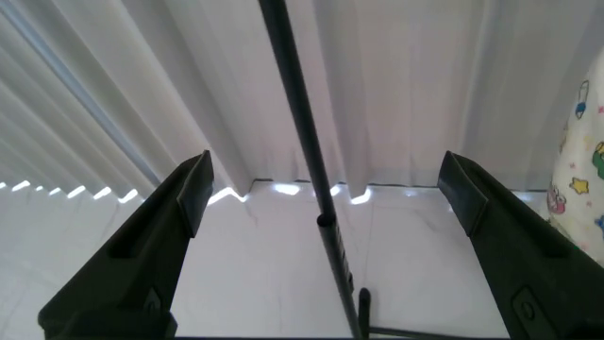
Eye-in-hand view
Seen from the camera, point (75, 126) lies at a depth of 140.9 cm.
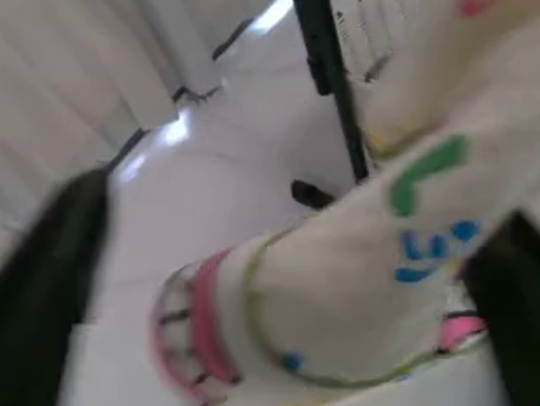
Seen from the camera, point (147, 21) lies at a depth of 132.3 cm.
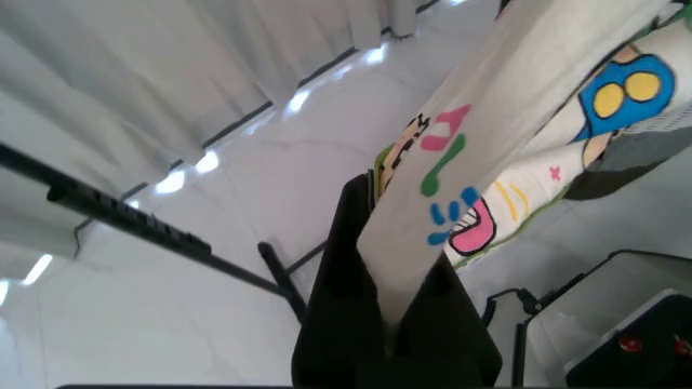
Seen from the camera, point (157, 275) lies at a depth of 119.8 cm.
